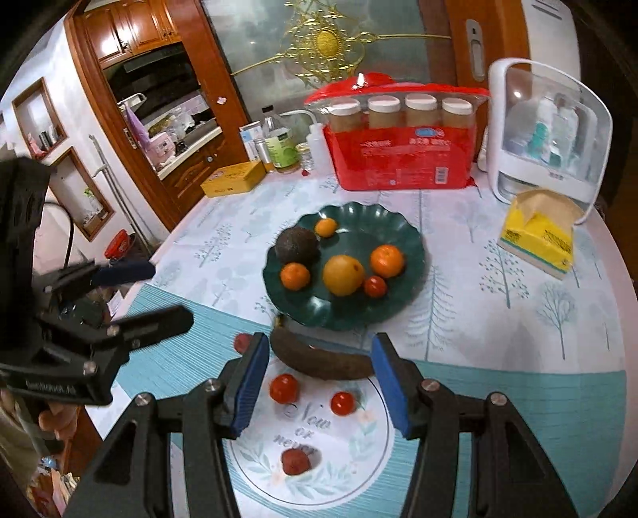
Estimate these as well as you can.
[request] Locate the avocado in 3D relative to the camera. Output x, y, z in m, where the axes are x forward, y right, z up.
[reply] (0.346, -0.032, 0.044)
